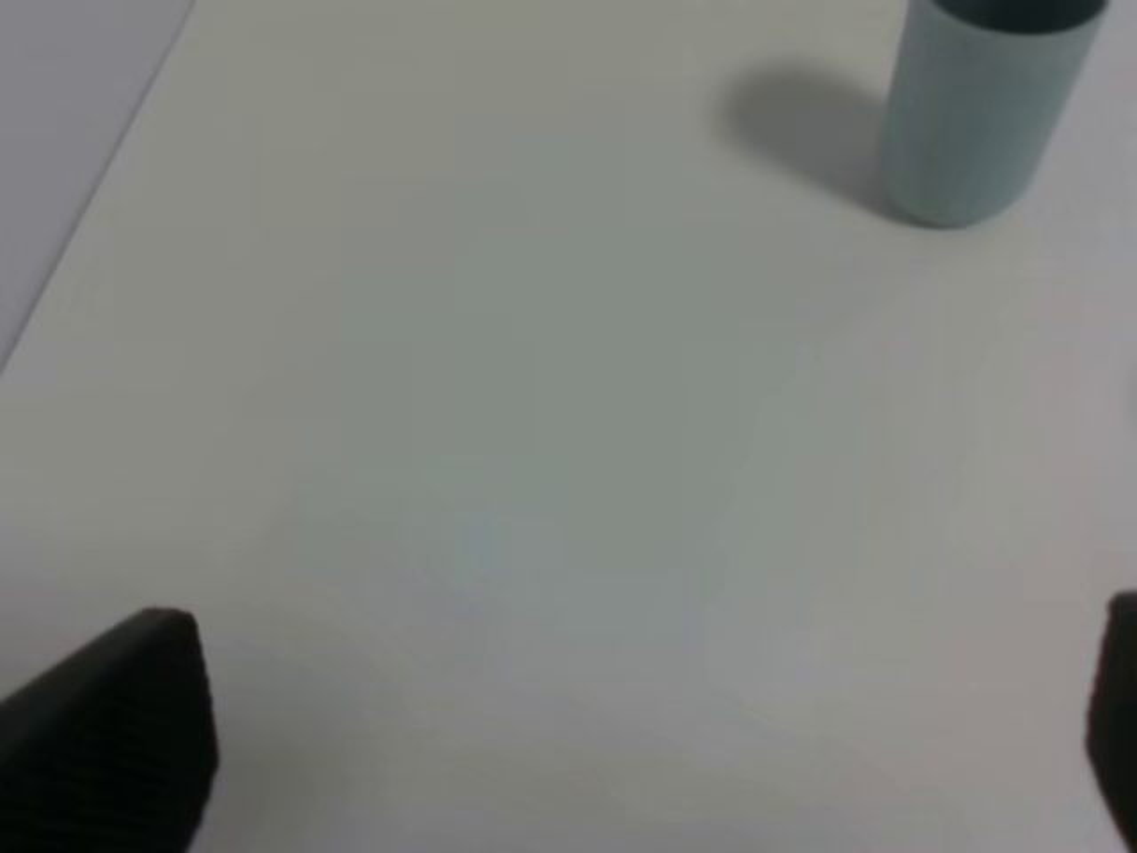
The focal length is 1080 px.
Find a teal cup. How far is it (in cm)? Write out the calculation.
Pixel: (977, 107)
Edge pixels: (893, 83), (1057, 123)
Size in the image = √((1057 - 893)² + (123 - 83)²) = 169 px
Physical size ≈ 5.8 cm
Distance = focal length × physical size / size in the image = 1080 × 5.8 / 169 = 37.1 cm
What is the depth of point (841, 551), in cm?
34.8
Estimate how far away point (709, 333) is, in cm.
40.7
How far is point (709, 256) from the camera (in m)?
0.430
